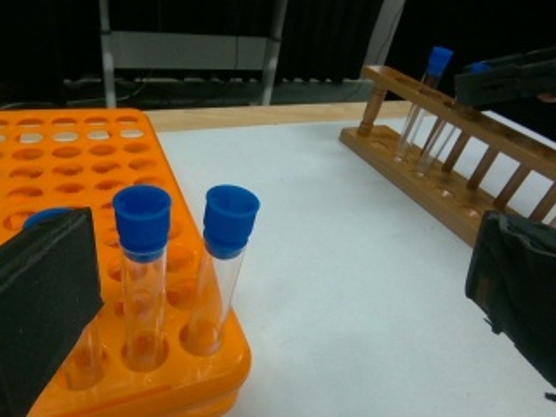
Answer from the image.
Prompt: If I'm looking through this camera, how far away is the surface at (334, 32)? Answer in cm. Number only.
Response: 244.7

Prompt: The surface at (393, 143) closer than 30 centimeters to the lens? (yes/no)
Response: No.

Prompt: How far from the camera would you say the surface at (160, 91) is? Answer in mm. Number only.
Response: 1997

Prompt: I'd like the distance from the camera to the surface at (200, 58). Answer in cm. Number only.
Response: 168.6

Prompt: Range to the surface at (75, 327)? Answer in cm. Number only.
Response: 7.4

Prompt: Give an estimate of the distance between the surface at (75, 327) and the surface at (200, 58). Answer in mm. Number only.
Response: 1787

